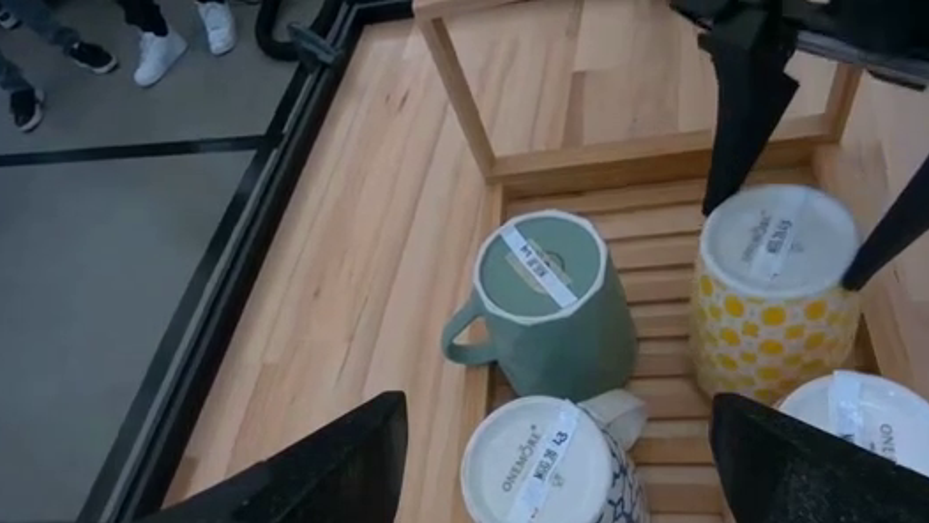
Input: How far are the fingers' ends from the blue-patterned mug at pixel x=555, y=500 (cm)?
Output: 13.7 cm
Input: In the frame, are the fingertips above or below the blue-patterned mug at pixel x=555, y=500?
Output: above
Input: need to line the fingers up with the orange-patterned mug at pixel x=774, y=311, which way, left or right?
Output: right
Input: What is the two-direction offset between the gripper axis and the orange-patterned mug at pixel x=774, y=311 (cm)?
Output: right: 10.3 cm, then down: 2.6 cm
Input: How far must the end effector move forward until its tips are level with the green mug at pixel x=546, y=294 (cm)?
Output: 18.9 cm
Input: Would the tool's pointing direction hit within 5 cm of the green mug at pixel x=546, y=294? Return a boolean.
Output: true
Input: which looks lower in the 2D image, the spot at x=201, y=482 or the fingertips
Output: the spot at x=201, y=482
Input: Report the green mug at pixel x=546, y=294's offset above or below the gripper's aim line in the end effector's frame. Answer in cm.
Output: down: 3.1 cm
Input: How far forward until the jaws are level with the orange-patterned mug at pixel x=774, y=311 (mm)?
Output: 144 mm
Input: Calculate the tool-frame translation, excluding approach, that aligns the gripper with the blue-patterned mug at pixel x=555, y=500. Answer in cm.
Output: right: 0.5 cm, then down: 9.3 cm
